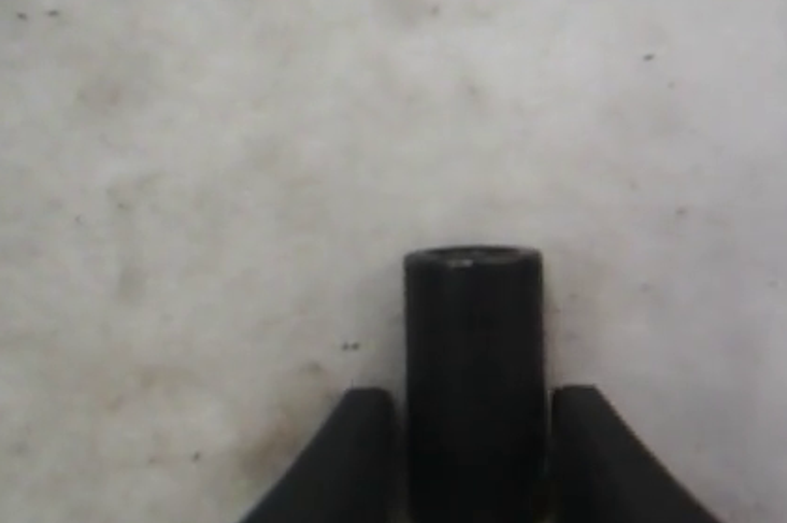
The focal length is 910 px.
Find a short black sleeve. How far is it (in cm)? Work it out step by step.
Location: (473, 374)
Edge pixels: (405, 393), (547, 391)
Apparent size = √((547 − 405)² + (393 − 391)²) = 142 px
Physical size ≈ 1.8 cm
Depth = focal length × physical size ÷ apparent size = 910 × 1.8 ÷ 142 = 11.5 cm
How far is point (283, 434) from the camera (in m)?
0.122
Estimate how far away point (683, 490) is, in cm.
9.0
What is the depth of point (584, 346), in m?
0.126
